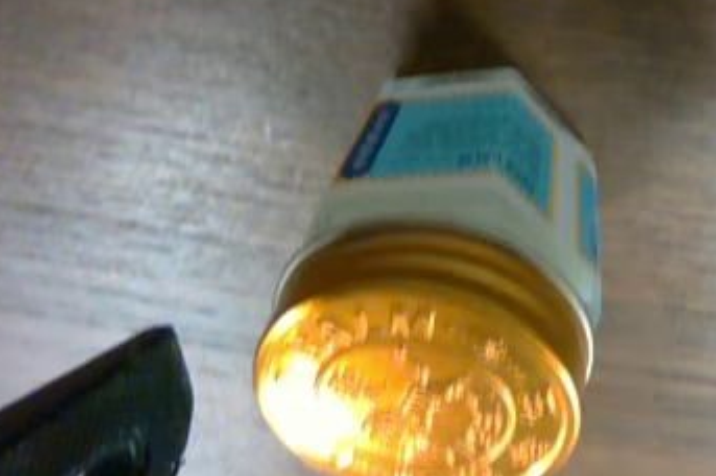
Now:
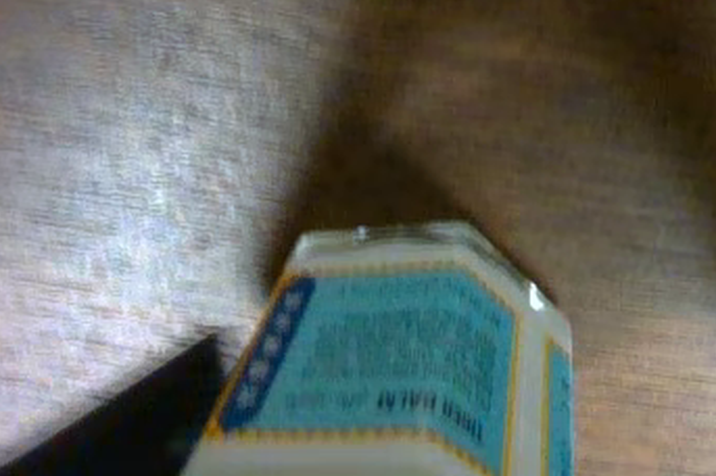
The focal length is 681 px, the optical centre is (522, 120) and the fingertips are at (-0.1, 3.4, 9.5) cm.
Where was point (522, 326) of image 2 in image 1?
[558, 143]
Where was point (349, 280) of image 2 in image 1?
[426, 102]
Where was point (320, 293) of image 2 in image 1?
[405, 110]
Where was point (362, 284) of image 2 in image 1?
[436, 104]
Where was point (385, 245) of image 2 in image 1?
[451, 84]
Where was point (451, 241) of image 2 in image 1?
[504, 77]
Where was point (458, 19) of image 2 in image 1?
out of view
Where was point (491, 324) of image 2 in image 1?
[536, 131]
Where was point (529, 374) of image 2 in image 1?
[564, 174]
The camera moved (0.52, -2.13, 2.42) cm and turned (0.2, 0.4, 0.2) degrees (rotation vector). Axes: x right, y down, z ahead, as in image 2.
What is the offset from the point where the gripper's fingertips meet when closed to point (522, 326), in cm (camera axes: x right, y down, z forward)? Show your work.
Same point in image 1: (558, 143)
Lens distortion: small
Without the rotation = (558, 143) rotated by (-0.2, -0.4, -0.2) degrees = (553, 145)
Parallax in y = 145 − 326 = -181 px
Pixels from centre = 145 − 120 = 25 px
Depth = (focal length × move down − pixels from centre × move ahead) ÷ parallax = (681 × (-2.13) − 25 × 2.42) ÷ (-181) = (-1450.53 − 60.5) ÷ (-181) = -1511.03 ÷ (-181) = 8.3 cm
Right of the camera = (x − centre x) × depth ÷ focal length = (522 − 522) × 8.3 ÷ 681 = 0.0 cm
Down from the camera = (y − centre y) × depth ÷ focal length = (326 − 120) × 8.3 ÷ 681 = 2.5 cm
From the fingertips = (right, down, depth) − fingertips = (0.0, 2.5, 8.3) − (-0.1, 3.4, 9.5) = (0.1, -0.9, -1.2) cm
Between the fingers? maybe
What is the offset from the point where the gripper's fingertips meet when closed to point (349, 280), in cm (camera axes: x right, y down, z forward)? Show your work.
Same point in image 1: (426, 102)
Lens distortion: small
Without the rotation = (426, 102) rotated by (-0.2, -0.4, -0.2) degrees = (421, 105)
Parallax in y = 105 − 280 = -175 px
Pixels from centre = 105 − 120 = -15 px
Depth = (focal length × move down − pixels from centre × move ahead) ÷ parallax = (681 × (-2.13) − (-15) × 2.42) ÷ (-175) = (-1450.53 − (-36.3)) ÷ (-175) = -1414.23 ÷ (-175) = 8.1 cm
Right of the camera = (x − centre x) × depth ÷ focal length = (349 − 522) × 8.1 ÷ 681 = -2.1 cm
Down from the camera = (y − centre y) × depth ÷ focal length = (280 − 120) × 8.1 ÷ 681 = 1.9 cm
From the fingertips = (right, down, depth) − fingertips = (-2.1, 1.9, 8.1) − (-0.1, 3.4, 9.5) = (-2.0, -1.5, -1.4) cm
Between the fingers? no
